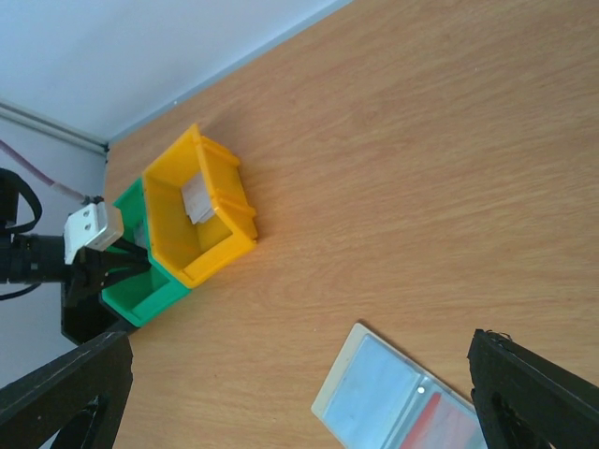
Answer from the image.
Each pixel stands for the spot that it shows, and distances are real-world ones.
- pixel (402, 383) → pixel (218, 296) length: 26 cm
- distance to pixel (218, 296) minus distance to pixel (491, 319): 19 cm
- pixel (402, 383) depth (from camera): 32 cm
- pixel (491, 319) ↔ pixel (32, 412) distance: 31 cm
